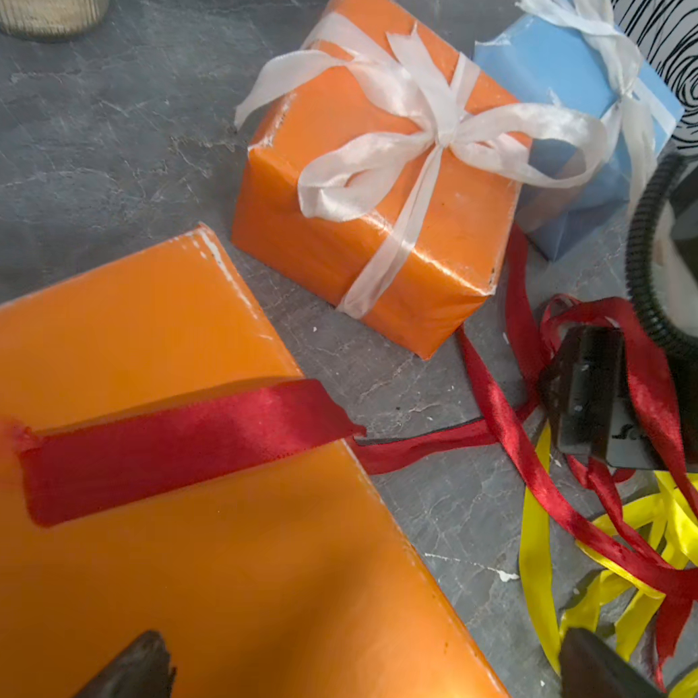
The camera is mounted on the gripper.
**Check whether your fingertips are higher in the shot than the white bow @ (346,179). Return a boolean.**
False.

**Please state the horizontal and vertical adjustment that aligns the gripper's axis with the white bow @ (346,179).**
The in-plane displacement from the gripper axis to the white bow @ (346,179) amounts to 7 millimetres left and 76 millimetres up.

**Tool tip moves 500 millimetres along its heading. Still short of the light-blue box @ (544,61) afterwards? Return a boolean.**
False

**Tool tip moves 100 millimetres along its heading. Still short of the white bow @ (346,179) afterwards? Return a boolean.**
True

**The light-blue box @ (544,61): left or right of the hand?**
Right, as far as I can tell.

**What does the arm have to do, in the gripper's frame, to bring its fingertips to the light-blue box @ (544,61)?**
The gripper should go 117 millimetres right, 134 millimetres up and 284 millimetres forward.

